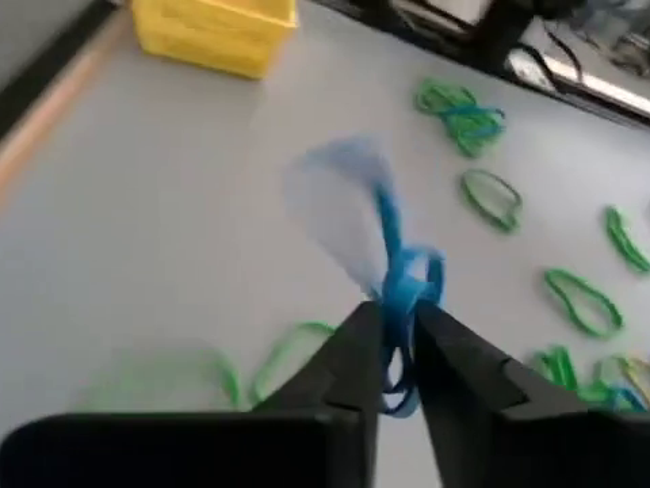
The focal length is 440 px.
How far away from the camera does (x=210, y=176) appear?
0.911 ft

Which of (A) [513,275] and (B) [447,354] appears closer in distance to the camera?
(B) [447,354]

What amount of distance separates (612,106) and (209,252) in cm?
62.2

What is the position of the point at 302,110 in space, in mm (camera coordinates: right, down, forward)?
(-17, -106, 352)

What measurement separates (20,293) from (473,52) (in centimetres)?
51.0

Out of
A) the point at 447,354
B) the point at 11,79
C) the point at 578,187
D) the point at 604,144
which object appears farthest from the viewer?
the point at 604,144

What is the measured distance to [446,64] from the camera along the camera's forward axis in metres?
0.49

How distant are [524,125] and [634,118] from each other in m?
0.26

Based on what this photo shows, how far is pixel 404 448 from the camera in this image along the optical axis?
0.21m

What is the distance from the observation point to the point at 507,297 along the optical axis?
29.8 centimetres

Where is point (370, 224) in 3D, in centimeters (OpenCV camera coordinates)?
(3.1, -1.3, 29.8)

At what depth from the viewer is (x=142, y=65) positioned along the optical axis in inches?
12.63

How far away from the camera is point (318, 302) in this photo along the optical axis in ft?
0.81

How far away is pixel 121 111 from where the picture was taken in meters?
0.29

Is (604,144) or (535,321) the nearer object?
(535,321)

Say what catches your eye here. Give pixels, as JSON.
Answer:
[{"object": "blue rubber band", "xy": [393, 293]}]

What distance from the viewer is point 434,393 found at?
0.09m

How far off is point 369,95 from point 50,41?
24.3cm
